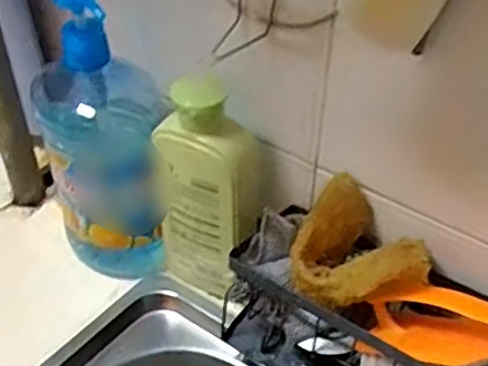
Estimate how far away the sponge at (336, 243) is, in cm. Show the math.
Endpoints: (322, 187), (425, 283)
Real size ≈ 10.3 cm
Size in the image = √((425 - 322)² + (283 - 187)²) = 141 px
Focal length ≈ 680 px
Depth = focal length · real size / size in the image = 680 · 10.3 / 141 = 49.7 cm
